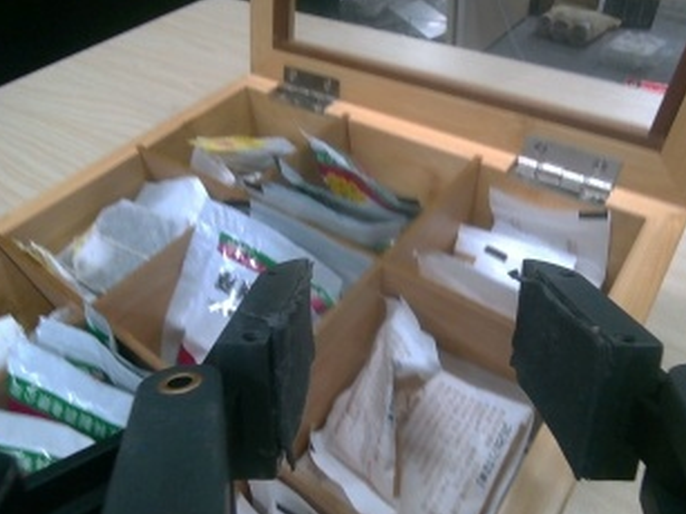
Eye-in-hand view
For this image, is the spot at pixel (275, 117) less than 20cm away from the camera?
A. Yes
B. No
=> B
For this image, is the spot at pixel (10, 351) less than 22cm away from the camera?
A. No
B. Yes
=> B
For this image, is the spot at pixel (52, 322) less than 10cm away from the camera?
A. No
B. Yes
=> A
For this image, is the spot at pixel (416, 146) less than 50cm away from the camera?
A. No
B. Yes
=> B
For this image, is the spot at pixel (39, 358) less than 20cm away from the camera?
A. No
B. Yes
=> B
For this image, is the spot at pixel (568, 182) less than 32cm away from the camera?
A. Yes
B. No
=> A
